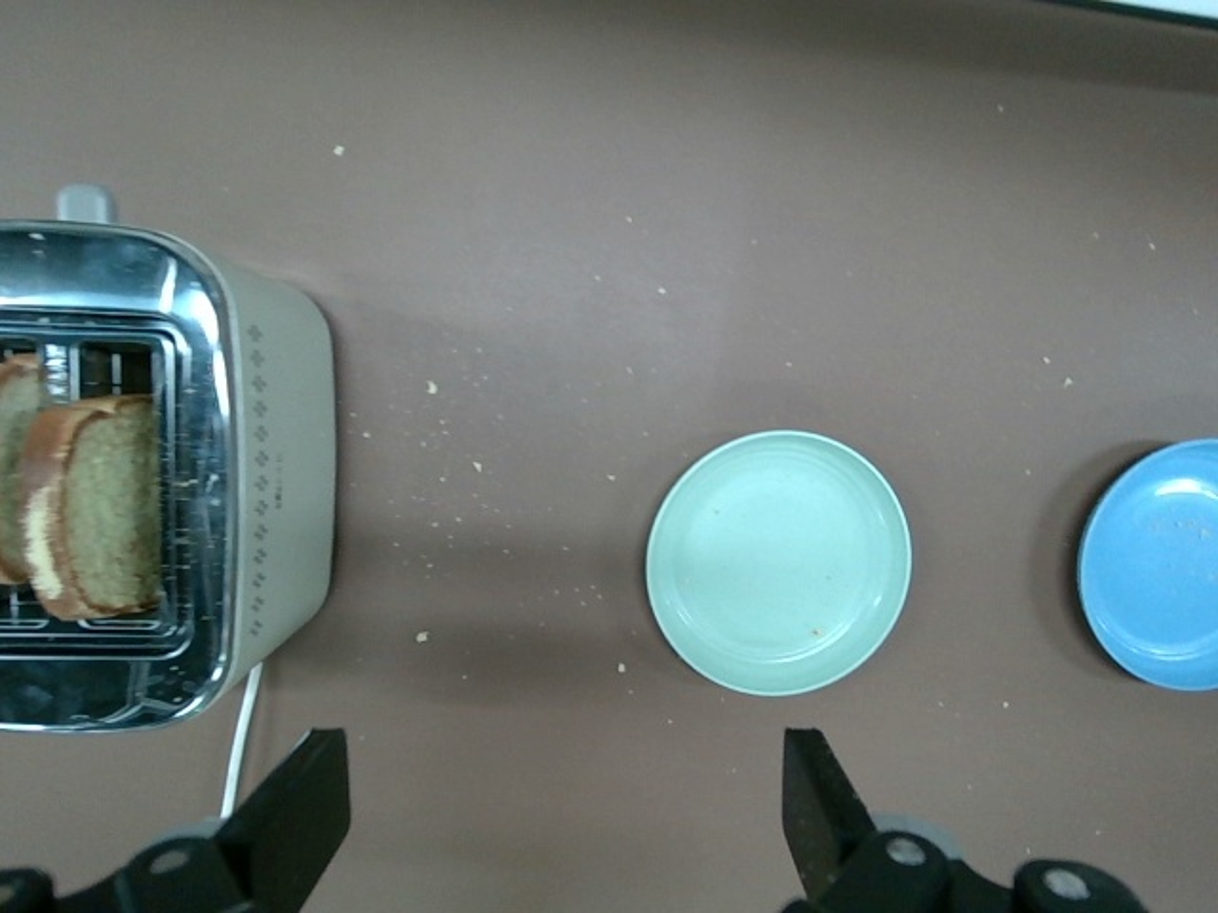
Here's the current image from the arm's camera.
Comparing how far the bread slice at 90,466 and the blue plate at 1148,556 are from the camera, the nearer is the bread slice.
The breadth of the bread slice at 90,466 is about 6.2 cm.
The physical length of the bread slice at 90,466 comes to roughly 10.0 cm.
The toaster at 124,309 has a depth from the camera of 34.4 cm.
